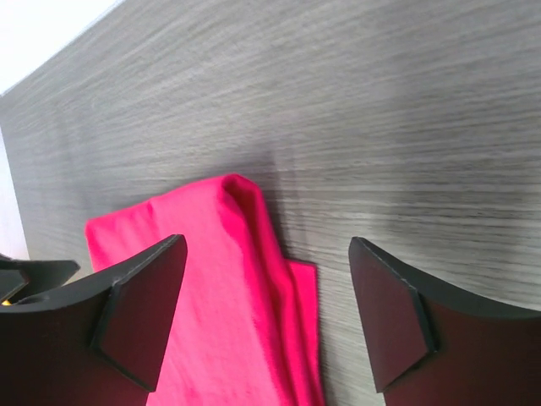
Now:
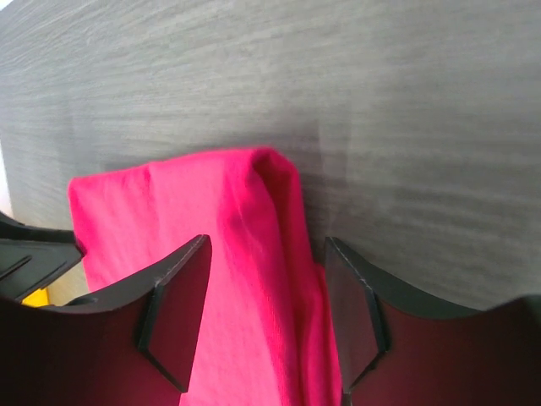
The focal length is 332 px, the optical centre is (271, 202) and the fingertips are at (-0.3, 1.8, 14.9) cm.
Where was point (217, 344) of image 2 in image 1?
[218, 337]
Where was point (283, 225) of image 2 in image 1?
[254, 229]
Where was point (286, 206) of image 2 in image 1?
[255, 216]
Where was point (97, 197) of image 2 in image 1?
[110, 233]
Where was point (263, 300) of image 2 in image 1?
[248, 294]
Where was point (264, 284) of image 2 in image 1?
[246, 280]
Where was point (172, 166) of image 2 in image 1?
[168, 198]
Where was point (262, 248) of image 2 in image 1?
[241, 251]
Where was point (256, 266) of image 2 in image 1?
[239, 266]
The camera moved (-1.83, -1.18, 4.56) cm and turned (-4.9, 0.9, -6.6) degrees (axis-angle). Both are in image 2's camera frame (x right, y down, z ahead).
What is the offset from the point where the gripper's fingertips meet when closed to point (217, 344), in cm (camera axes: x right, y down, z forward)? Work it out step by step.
In image 1: (218, 337)
Lens distortion: small
Without the rotation = (218, 337) rotated by (4.9, -0.9, 6.6) degrees = (201, 298)
Shift in y = 298 - 344 = -46 px
Pixels from centre = 298 - 202 = 96 px
Depth = (focal length × move down - pixels from centre × move ahead) / shift = (332 × (-1.18) - 96 × 4.56) / (-46) = (-391.76 - 437.76) / (-46) = -829.52 / (-46) = 18.0 cm
Right of the camera = (x - centre x) × depth / focal length = (217 - 271) × 18.0 / 332 = -2.9 cm
Down from the camera = (y - centre y) × depth / focal length = (344 - 202) × 18.0 / 332 = 7.7 cm
Offset = (right, down, depth) - fingertips = (-2.9, 7.7, 18.0) - (-0.3, 1.8, 14.9) = (-2.6, 5.9, 3.1) cm
If I closed now, would that point be between the fingertips? no
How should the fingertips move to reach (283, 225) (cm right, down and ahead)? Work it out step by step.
In image 1: (254, 229)
Lens distortion: small
Without the rotation = (254, 229) rotated by (4.9, -0.9, 6.6) degrees = (247, 198)
Shift in x = 247 - 283 = -36 px
Pixels from centre = 247 - 271 = -24 px
Depth = (focal length × move right - pixels from centre × move ahead) / shift = (332 × (-1.83) - (-24) × 4.56) / (-36) = (-607.56 - (-109.44)) / (-36) = -498.12 / (-36) = 13.8 cm
Right of the camera = (x - centre x) × depth / focal length = (283 - 271) × 13.8 / 332 = 0.5 cm
Down from the camera = (y - centre y) × depth / focal length = (225 - 202) × 13.8 / 332 = 1.0 cm
Offset = (right, down, depth) - fingertips = (0.5, 1.0, 13.8) - (-0.3, 1.8, 14.9) = (0.8, -0.8, -1.1) cm
If I closed now, would that point be between the fingertips? maybe
